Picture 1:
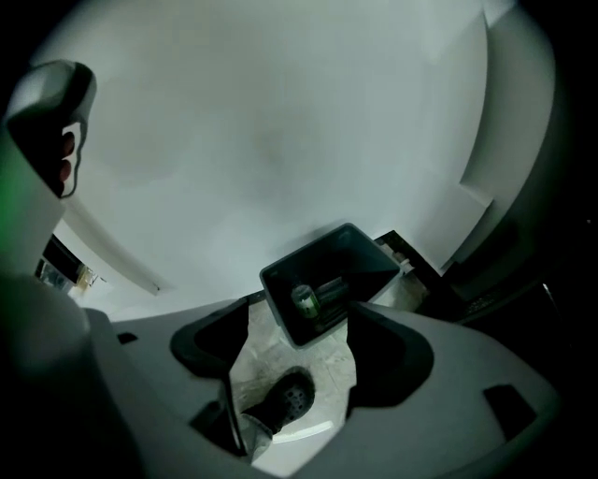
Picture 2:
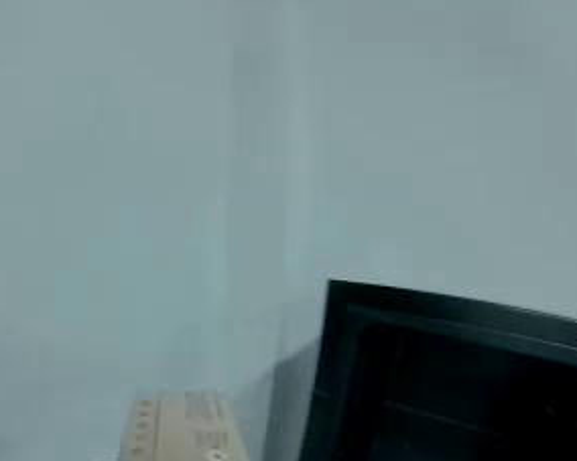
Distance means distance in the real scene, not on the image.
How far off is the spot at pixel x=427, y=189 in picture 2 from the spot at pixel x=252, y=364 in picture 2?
roughly 19.5 inches

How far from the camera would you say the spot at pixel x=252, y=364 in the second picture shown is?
roughly 24.9 inches

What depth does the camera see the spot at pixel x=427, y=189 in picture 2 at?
roughly 23.8 inches

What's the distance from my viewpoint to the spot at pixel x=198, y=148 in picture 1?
roughly 6.9 inches

